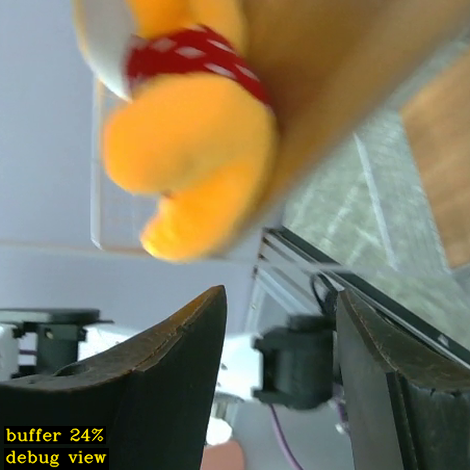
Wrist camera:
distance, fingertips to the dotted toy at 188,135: 6.7 centimeters.
